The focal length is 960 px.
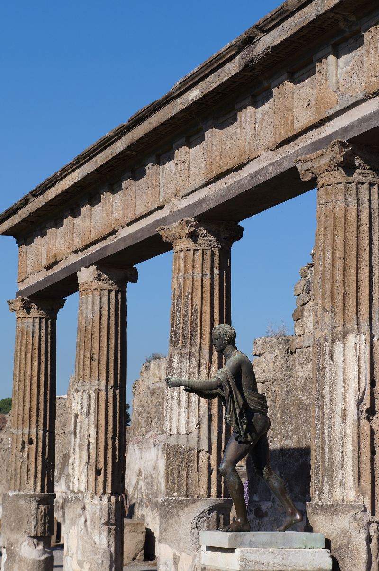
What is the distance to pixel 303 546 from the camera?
8719 millimetres

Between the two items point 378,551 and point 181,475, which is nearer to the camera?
point 378,551

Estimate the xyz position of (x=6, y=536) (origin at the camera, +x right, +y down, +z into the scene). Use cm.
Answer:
(-306, 420, 1606)

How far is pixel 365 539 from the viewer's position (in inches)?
336

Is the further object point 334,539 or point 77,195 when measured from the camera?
point 77,195

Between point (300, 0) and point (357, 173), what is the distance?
1.80 meters

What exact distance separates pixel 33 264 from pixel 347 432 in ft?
30.7

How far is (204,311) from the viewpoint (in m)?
12.0

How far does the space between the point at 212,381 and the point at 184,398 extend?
235 centimetres

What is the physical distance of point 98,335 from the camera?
48.2 ft

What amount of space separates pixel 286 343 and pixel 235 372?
252 inches

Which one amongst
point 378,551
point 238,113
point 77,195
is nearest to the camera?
point 378,551

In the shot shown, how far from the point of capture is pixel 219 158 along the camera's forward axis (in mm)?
11570

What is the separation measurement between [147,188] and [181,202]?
110cm

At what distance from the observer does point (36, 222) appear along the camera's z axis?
55.4 ft

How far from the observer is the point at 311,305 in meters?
15.4

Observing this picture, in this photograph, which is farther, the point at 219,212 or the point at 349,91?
the point at 219,212

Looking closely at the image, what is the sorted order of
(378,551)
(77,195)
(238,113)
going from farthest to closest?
(77,195) → (238,113) → (378,551)

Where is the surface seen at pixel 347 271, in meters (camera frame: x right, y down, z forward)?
(1.53, -0.13, 9.30)

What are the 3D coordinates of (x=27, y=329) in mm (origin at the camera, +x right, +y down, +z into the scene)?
(-2900, 787, 17156)

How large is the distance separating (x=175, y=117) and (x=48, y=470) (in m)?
7.51

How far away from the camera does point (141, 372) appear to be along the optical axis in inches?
845

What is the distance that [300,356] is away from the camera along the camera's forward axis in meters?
15.6
